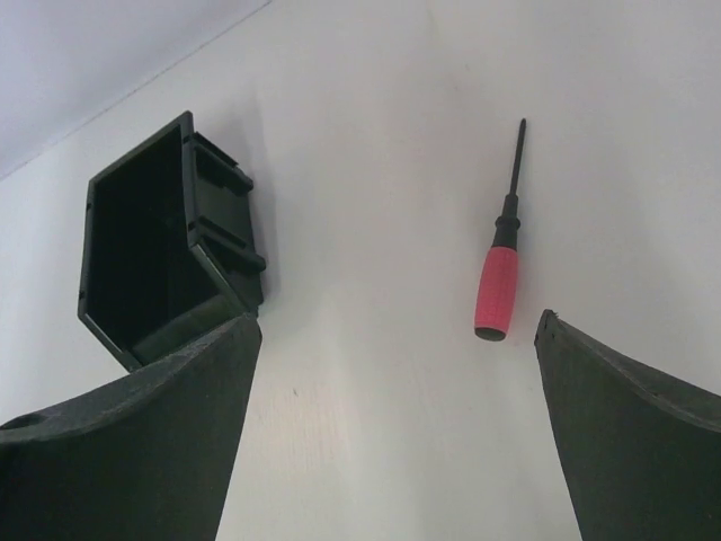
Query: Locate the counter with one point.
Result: <653, 135>
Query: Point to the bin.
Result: <224, 214>
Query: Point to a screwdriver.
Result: <499, 271>
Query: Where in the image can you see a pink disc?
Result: not in this picture
